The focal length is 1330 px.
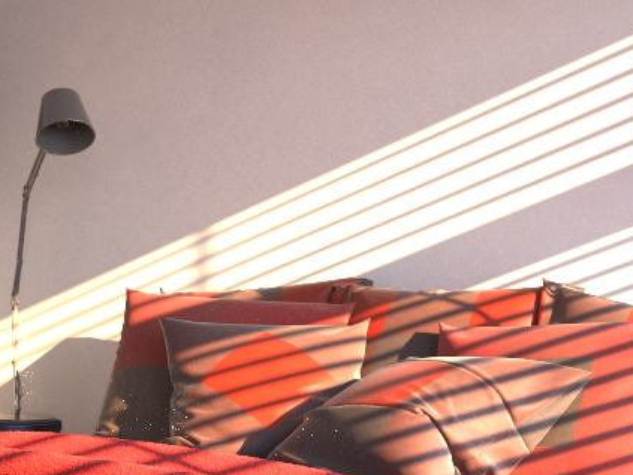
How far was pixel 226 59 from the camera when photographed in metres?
4.67

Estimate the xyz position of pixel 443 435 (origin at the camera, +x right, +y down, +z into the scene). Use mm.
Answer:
(294, 460, 3097)

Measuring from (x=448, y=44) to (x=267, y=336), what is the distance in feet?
3.82

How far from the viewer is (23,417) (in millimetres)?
4649

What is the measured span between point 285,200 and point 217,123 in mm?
391

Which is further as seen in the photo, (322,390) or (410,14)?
(410,14)

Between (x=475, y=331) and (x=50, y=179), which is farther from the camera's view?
(x=50, y=179)

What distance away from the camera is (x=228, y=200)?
4.63 m

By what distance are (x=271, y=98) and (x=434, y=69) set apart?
1.97ft

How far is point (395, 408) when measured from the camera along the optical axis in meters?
3.13

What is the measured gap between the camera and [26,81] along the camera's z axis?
201 inches

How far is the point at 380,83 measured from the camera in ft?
14.4

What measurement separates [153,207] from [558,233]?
4.92 ft

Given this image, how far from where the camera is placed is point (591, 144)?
404 cm

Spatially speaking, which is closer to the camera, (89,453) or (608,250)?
(89,453)

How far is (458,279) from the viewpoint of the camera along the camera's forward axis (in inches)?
166

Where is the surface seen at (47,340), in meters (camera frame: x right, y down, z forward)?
(-1.03, 0.39, 4.98)

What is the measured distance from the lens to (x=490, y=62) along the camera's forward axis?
4205 millimetres

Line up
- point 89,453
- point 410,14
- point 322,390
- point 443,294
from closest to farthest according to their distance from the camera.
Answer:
point 89,453
point 322,390
point 443,294
point 410,14

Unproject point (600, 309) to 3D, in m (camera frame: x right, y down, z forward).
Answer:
(0.78, 0.20, 3.72)

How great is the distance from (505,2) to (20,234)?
1.88 meters

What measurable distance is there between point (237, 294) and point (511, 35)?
1177 mm

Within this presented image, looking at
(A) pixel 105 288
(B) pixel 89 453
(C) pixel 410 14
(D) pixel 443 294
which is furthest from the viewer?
(A) pixel 105 288
